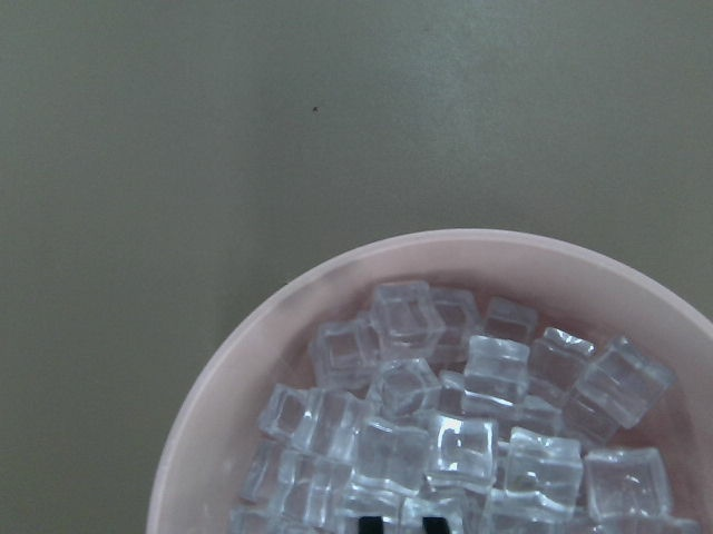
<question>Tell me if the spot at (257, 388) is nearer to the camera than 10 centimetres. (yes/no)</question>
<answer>No</answer>
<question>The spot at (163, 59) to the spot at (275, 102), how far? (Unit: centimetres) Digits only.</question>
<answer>7.3</answer>
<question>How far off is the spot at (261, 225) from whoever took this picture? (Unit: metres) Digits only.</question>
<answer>0.277</answer>
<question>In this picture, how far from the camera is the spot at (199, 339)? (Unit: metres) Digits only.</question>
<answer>0.272</answer>
